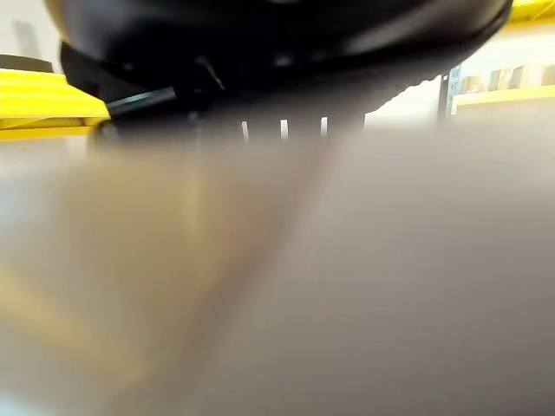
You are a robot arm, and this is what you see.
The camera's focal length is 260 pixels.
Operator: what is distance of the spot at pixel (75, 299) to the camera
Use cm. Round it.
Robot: about 10 cm
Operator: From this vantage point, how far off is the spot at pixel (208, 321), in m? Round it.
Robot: about 0.10 m
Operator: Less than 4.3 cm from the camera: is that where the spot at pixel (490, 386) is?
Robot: nope
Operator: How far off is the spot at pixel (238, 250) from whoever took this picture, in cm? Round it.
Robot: about 12 cm
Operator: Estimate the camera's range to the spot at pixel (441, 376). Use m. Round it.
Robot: about 0.09 m
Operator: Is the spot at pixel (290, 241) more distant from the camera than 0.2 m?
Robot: nope
